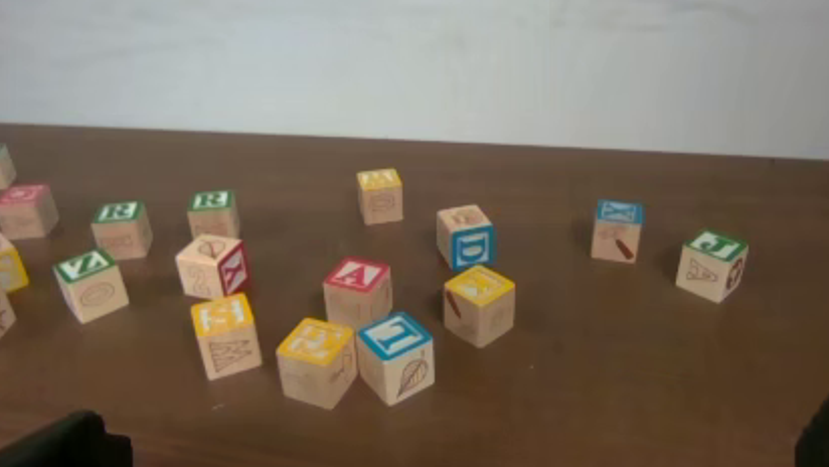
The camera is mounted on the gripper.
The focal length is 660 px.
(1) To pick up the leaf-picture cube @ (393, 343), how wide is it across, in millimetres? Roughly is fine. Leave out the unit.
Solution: 42
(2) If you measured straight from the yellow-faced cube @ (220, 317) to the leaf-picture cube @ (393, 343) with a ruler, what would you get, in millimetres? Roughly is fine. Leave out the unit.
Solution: 100
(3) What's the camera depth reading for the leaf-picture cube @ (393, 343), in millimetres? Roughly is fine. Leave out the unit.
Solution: 335
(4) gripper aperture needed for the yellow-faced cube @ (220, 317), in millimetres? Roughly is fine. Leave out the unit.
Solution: 29
